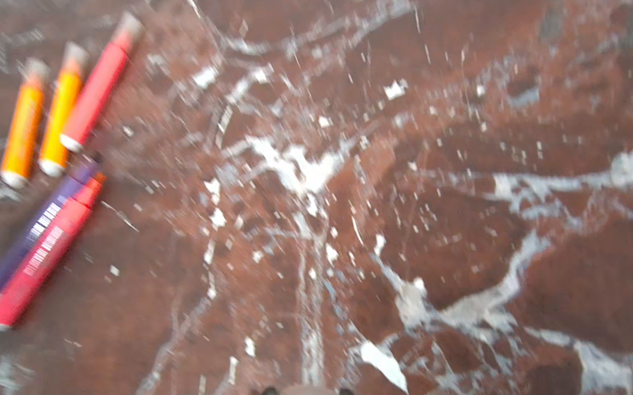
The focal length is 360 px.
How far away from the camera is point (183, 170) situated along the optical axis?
265mm

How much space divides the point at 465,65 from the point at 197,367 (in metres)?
0.239

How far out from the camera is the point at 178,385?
8.02 inches

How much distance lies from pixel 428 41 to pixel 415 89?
1.48 inches

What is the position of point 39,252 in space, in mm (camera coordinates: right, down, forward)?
(-205, 38, 257)

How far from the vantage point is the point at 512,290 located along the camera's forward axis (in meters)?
0.179

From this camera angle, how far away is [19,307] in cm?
25.0

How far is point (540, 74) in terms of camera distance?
0.219 metres

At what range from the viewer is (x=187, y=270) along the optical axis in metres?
0.231

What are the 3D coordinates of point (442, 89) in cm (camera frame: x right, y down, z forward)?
(7.9, -6.4, 23.3)

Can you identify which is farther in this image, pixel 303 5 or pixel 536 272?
pixel 303 5

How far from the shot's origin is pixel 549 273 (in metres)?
0.178

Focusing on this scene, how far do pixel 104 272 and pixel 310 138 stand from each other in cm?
17.0

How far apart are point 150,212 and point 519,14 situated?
281mm

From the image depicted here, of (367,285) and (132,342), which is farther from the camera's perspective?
(132,342)

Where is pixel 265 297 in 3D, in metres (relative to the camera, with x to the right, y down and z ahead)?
(-0.031, 0.055, 0.210)

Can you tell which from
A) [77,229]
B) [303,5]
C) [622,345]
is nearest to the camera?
[622,345]

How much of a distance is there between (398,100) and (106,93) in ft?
0.845

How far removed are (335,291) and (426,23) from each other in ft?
0.608

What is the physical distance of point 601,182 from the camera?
0.188 meters

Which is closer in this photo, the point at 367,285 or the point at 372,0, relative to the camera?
the point at 367,285

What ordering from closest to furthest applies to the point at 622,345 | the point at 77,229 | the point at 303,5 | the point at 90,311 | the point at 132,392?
1. the point at 622,345
2. the point at 132,392
3. the point at 90,311
4. the point at 77,229
5. the point at 303,5

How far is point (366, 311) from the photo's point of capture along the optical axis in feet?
0.633
